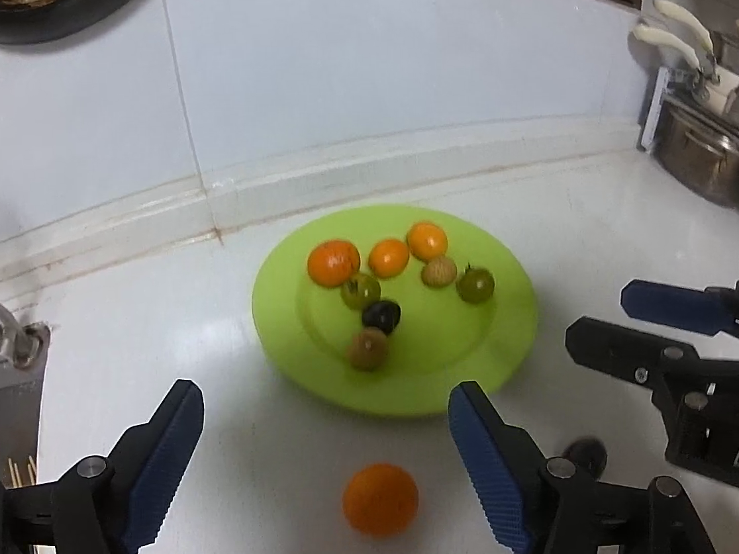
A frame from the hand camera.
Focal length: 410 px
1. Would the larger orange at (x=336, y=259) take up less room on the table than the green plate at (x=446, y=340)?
yes
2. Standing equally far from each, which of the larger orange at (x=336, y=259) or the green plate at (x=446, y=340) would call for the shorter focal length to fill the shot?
the green plate
